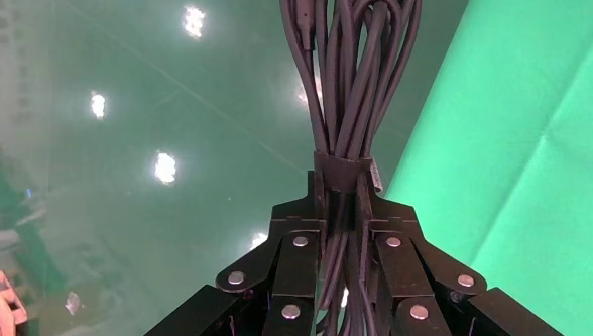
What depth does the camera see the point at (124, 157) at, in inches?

Approx. 34.3in

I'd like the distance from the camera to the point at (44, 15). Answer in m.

Approx. 0.975m

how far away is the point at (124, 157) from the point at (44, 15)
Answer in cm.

Approx. 38.8cm

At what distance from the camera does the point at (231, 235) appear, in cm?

Approx. 69.4cm

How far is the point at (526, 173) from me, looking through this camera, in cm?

Approx. 37.7cm

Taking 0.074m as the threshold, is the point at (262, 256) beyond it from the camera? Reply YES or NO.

YES

